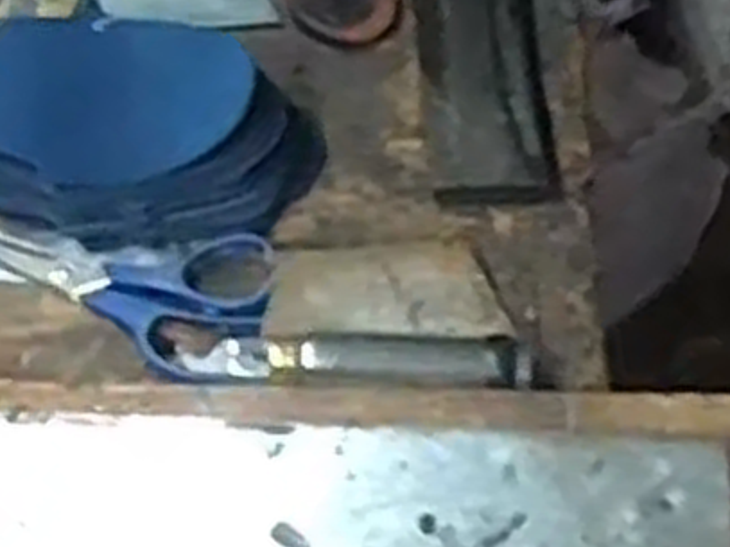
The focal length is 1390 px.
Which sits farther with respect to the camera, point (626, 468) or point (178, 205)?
point (178, 205)

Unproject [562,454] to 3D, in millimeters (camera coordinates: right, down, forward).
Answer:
(75, 69, 540)

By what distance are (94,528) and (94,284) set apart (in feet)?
0.390

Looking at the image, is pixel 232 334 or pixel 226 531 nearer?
pixel 226 531

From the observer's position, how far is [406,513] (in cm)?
53.7

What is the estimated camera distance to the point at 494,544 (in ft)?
1.741

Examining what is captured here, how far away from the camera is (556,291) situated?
61.6 centimetres

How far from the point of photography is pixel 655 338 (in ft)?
4.896

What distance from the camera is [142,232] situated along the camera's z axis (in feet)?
2.008

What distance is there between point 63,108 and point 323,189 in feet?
0.412

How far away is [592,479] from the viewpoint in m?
0.535

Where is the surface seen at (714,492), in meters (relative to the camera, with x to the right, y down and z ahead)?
(0.128, 0.080, 0.526)

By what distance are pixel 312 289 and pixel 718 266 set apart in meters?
1.034

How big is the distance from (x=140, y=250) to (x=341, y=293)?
0.319 ft

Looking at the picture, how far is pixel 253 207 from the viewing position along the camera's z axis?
0.619m

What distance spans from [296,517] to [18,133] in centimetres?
20.5

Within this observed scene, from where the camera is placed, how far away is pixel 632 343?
4.877 feet

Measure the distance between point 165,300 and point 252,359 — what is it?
58 millimetres

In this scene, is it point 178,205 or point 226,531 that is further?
point 178,205

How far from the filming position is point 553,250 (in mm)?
630

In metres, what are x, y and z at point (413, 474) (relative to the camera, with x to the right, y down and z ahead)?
(0.018, 0.077, 0.543)
